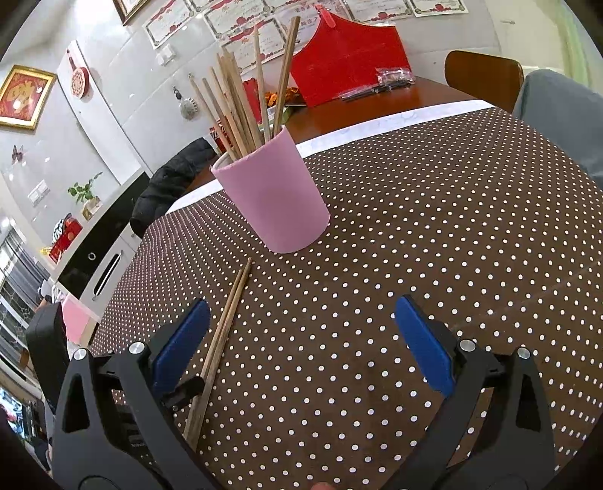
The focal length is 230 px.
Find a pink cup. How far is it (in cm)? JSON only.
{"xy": [271, 186], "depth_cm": 19.5}
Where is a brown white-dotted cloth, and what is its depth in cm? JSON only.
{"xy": [467, 213], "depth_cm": 17.2}
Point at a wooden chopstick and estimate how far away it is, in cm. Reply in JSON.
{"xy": [287, 60], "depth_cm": 16.9}
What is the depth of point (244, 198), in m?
0.201
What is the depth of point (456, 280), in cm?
14.1
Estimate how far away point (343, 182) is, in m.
0.293
